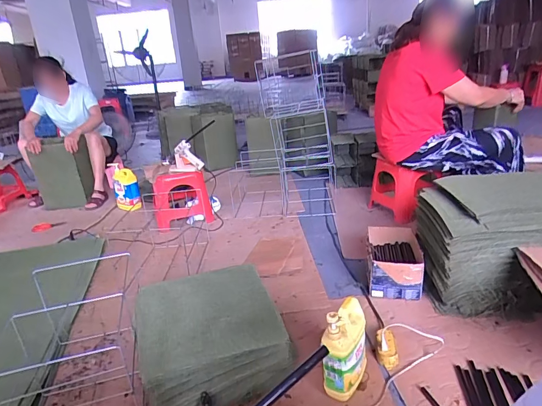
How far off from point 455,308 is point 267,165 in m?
1.352

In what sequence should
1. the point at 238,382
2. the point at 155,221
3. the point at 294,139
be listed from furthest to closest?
the point at 294,139, the point at 155,221, the point at 238,382

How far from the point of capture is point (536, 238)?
108.0 centimetres

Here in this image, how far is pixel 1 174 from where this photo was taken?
92.69 inches

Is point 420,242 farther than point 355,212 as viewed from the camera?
No

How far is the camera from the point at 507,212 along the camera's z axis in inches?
42.46

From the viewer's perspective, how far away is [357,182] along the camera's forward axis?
2422 mm

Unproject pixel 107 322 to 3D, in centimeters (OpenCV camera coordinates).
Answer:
(-55.6, 40.8, 130.3)

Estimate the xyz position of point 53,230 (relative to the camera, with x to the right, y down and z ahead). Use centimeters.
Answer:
(-115.8, 14.8, 204.2)

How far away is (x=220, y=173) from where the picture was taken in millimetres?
2593

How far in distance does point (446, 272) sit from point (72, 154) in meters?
2.080

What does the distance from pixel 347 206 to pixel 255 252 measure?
1.934 feet

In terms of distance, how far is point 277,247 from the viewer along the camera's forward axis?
167.2cm

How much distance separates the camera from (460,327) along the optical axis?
3.728 ft

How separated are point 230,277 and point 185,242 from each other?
0.716 meters

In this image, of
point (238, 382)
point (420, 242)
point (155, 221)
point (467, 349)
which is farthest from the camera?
point (155, 221)

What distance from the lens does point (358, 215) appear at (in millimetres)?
1872

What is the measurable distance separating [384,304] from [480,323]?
0.930ft

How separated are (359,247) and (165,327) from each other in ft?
3.076

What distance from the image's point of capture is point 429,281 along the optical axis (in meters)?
1.308

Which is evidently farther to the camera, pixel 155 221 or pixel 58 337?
pixel 155 221

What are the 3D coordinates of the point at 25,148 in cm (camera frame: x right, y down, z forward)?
(-142.3, -31.7, 222.3)

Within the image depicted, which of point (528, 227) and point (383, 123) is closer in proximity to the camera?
point (528, 227)
